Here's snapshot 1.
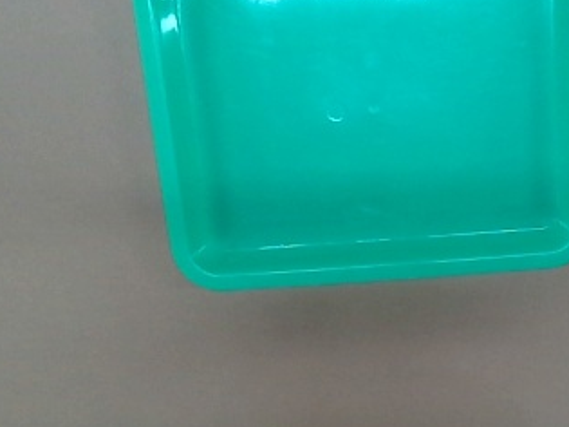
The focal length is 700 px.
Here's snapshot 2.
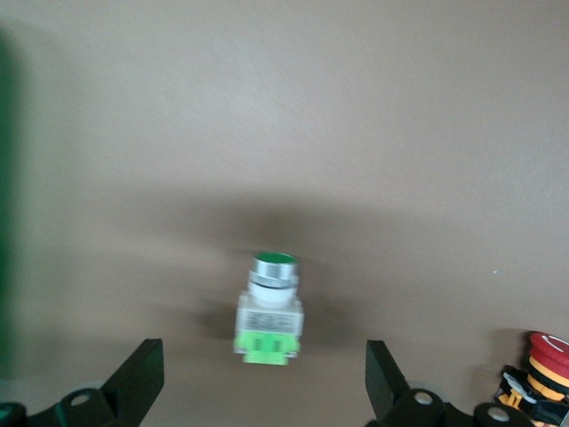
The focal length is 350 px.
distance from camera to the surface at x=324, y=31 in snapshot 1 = 21 inches.
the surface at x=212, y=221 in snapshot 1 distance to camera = 23 inches.
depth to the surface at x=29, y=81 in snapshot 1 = 23 inches.
